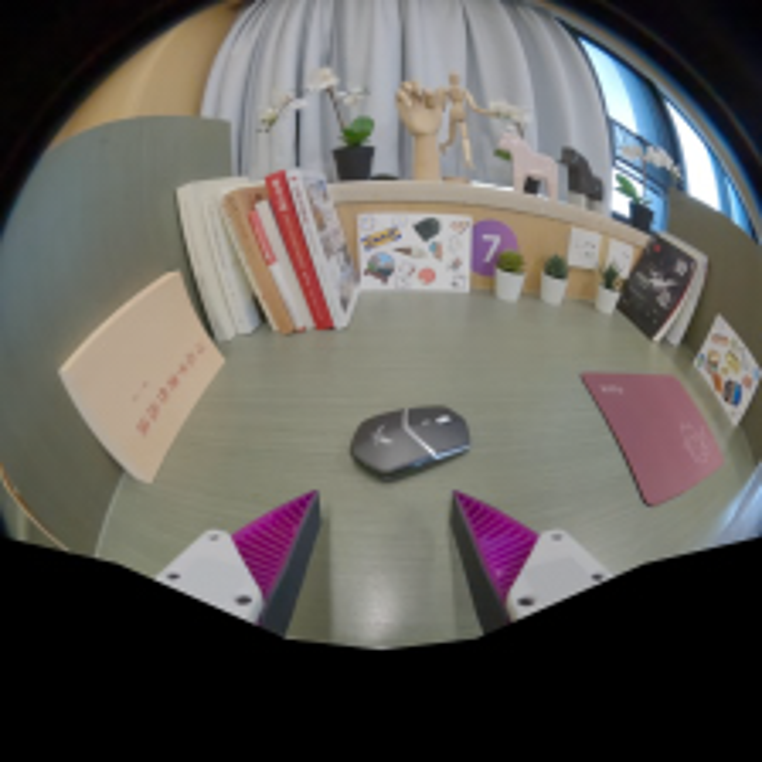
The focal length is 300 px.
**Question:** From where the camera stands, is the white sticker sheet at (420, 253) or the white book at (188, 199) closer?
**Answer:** white book

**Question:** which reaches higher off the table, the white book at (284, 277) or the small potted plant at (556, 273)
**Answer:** white book

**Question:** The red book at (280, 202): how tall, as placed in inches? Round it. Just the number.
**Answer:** 9

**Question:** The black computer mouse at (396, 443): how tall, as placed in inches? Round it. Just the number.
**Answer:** 1

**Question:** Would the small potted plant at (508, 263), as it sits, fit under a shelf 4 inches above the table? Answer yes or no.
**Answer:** Yes.

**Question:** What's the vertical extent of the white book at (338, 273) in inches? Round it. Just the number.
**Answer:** 9

